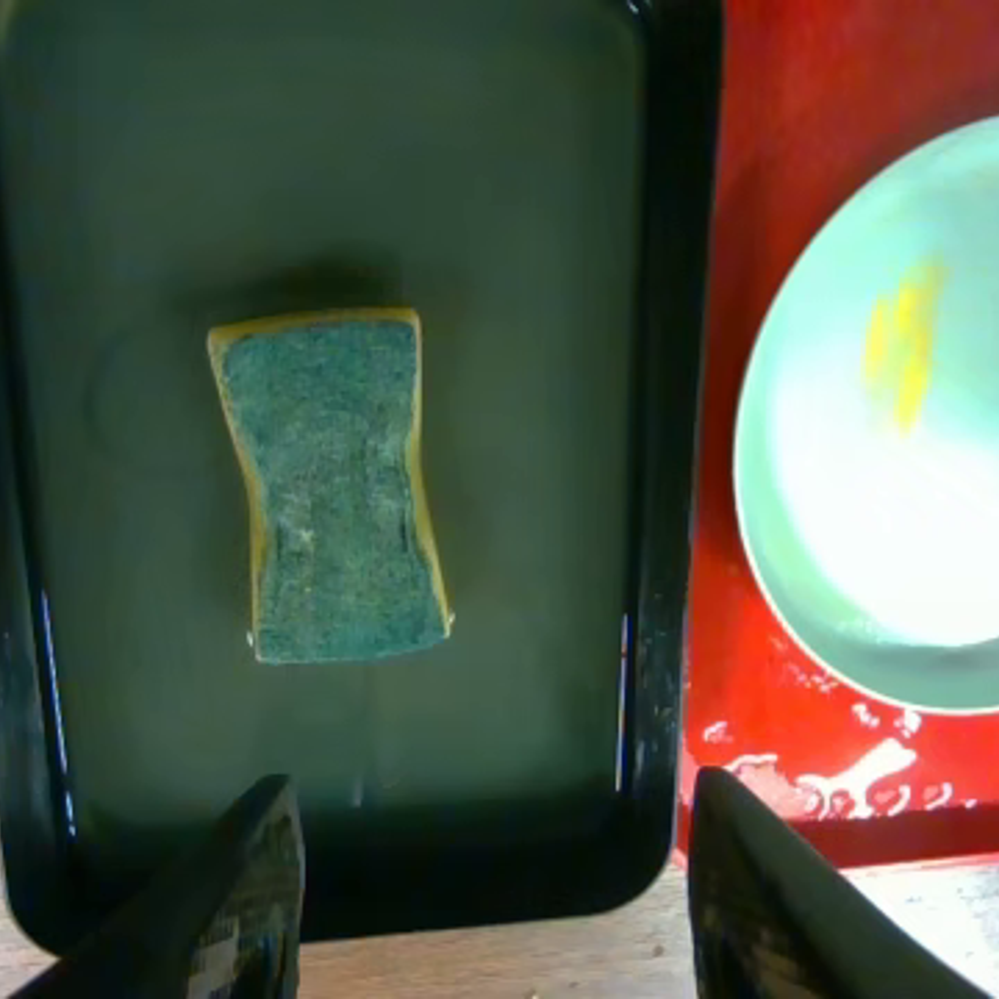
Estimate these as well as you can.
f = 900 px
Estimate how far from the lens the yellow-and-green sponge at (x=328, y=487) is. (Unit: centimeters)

That's 24.0 cm.

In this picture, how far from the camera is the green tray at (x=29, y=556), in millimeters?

Roughly 251 mm.

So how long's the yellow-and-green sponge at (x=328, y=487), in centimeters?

Probably 9.5 cm.

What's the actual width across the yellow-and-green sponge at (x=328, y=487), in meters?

Just about 0.048 m.

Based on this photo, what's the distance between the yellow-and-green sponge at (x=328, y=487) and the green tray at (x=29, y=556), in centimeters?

8.9 cm or so.

